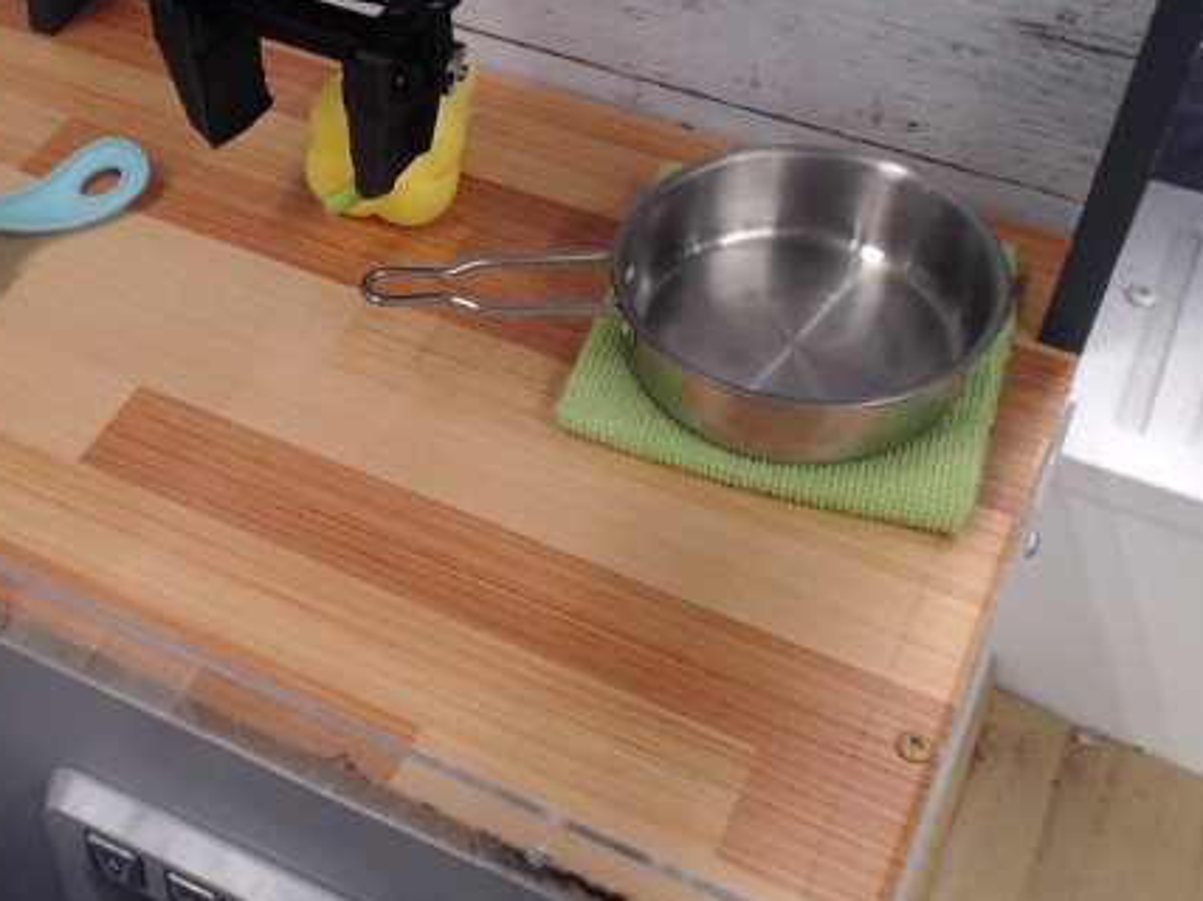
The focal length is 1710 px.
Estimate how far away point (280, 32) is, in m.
0.452
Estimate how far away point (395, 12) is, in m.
0.430
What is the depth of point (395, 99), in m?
0.432
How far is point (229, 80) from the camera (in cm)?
48.1
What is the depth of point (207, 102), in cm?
47.6
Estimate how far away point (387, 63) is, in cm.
42.4
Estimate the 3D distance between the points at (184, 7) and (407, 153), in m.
0.071
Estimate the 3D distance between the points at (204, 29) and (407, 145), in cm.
6.3
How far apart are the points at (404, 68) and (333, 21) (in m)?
0.027
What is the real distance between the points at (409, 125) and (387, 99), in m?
0.031
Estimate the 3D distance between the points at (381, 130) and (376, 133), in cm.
0.3
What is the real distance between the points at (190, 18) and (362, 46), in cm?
5.2
